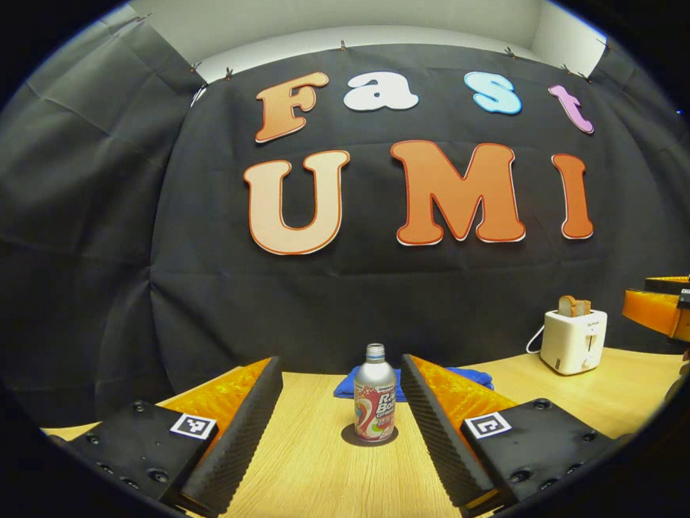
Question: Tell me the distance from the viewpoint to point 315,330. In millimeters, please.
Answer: Looks like 666mm.

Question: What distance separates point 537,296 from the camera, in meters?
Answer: About 0.587m.

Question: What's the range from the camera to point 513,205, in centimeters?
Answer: I'd say 60.9cm.

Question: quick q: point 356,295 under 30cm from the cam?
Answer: No

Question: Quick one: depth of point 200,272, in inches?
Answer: Roughly 27.4in.

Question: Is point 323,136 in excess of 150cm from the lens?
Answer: No

